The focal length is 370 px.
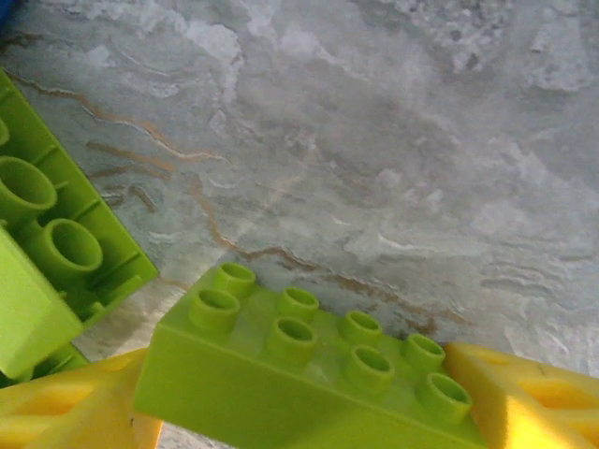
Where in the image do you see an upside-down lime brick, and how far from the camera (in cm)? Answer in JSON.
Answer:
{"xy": [51, 234], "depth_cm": 7.3}

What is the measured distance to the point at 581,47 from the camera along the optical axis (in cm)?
7.8

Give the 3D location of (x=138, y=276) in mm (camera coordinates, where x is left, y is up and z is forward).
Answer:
(40, -13, 90)

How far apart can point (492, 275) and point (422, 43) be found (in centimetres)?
5.7

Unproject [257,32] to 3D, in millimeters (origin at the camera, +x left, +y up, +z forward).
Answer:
(10, 43, 81)

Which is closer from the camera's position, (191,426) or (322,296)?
(191,426)

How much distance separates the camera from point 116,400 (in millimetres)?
69

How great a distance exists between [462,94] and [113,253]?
0.296ft

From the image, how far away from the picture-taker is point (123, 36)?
0.274ft

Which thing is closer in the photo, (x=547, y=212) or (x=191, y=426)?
(x=191, y=426)

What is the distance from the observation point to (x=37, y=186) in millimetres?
77

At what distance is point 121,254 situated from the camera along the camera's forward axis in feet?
0.295

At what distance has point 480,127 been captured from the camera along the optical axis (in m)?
0.083

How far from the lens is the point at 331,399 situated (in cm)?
6.2

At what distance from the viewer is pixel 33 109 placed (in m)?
0.087

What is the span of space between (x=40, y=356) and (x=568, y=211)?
0.378ft

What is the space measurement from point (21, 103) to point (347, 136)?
7.7 cm
